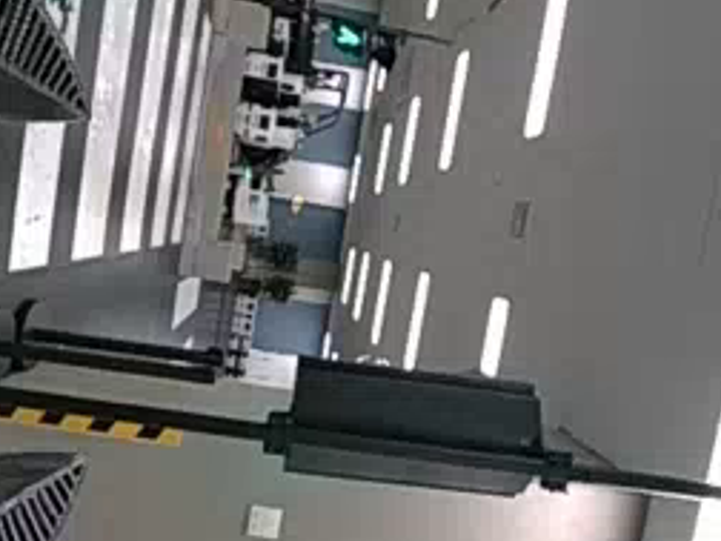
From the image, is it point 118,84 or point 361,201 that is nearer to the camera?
point 118,84

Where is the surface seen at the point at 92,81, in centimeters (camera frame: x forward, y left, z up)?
(281.3, 125.1, 88.5)

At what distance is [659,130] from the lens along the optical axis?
9.224ft

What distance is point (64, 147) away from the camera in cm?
259.5

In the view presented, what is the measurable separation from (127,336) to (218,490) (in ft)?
7.514

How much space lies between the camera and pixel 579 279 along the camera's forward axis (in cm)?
330.4

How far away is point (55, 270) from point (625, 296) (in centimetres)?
257.7

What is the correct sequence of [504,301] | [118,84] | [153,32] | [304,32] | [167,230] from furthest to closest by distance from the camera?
[304,32], [167,230], [504,301], [153,32], [118,84]

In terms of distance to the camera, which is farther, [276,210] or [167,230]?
[276,210]

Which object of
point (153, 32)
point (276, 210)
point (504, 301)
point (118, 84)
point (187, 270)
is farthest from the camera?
point (276, 210)

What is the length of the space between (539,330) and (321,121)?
7238 mm

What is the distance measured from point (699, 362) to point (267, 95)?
6543mm

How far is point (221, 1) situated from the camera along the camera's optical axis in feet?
18.671

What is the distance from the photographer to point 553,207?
3740 millimetres

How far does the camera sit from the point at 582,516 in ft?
7.915

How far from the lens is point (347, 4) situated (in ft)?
33.276

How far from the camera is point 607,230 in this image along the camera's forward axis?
10.212 ft

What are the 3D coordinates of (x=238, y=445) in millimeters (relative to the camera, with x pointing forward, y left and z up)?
(2238, 450, -644)

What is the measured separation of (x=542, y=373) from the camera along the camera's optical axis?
3543 mm

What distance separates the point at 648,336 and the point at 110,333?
2983 millimetres

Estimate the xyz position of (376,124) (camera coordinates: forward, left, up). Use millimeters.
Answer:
(10362, -237, 2416)

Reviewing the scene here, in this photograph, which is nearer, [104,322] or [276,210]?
[104,322]

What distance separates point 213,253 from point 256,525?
4.237m
